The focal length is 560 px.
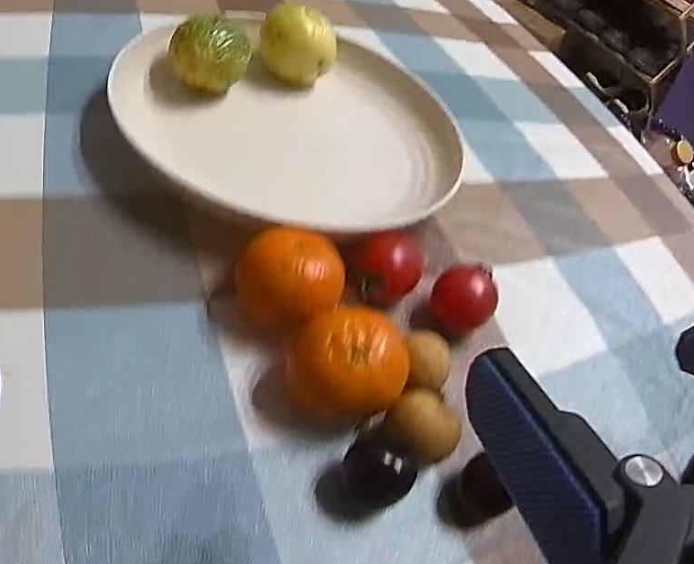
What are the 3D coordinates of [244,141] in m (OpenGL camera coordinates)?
(-0.057, 0.079, -0.306)

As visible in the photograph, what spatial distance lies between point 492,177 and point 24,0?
392 millimetres

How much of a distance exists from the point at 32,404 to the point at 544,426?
0.177 metres

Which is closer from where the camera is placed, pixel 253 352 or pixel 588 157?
pixel 253 352

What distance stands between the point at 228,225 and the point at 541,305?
17.7 centimetres

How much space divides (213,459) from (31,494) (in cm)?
6.8

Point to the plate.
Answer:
(300, 161)

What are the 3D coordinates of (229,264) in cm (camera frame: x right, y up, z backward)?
(-5.5, 0.8, -26.2)

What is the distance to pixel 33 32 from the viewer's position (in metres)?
0.335

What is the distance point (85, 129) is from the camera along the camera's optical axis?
28.9 centimetres

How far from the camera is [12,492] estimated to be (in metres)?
0.162

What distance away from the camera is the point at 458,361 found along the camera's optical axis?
0.262 m

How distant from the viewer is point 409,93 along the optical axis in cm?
38.0

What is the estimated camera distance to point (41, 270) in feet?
0.730

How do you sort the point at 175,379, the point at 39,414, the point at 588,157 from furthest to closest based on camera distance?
1. the point at 588,157
2. the point at 175,379
3. the point at 39,414

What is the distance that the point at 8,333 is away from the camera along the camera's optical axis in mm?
198

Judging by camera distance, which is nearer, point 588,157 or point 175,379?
point 175,379

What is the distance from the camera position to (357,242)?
0.272 m
